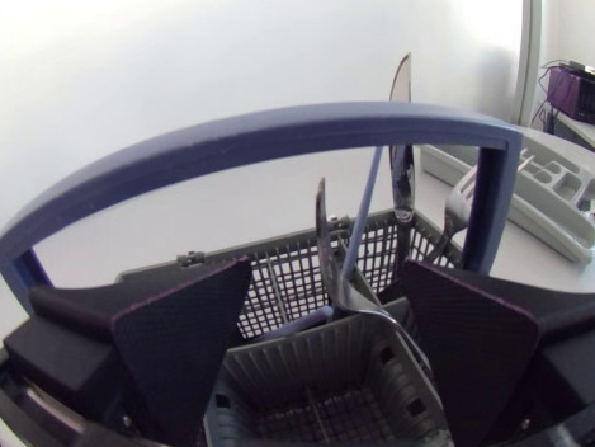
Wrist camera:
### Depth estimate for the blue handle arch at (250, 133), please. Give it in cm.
6.3 cm.

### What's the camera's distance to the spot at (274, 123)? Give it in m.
0.064 m.

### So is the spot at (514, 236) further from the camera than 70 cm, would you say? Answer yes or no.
No.

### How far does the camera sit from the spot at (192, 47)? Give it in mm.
423 mm.

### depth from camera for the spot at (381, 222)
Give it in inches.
7.8 in.

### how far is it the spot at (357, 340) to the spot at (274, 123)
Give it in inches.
5.3 in.

